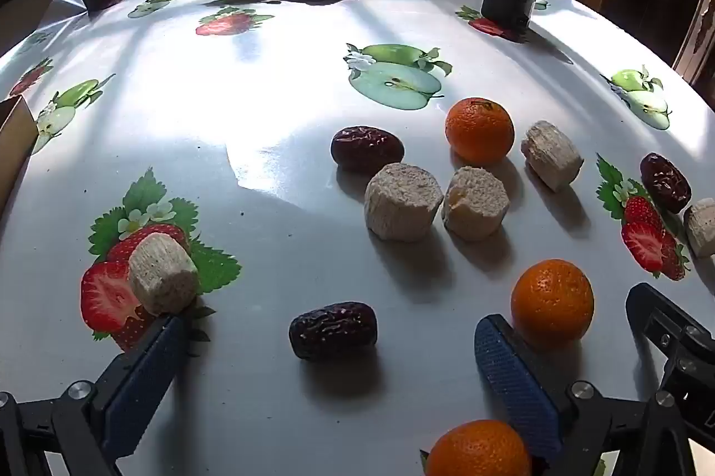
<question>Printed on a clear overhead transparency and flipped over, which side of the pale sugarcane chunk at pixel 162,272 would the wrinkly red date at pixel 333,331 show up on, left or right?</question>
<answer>left</answer>
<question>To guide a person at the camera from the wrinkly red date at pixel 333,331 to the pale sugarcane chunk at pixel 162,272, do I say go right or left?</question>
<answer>left</answer>
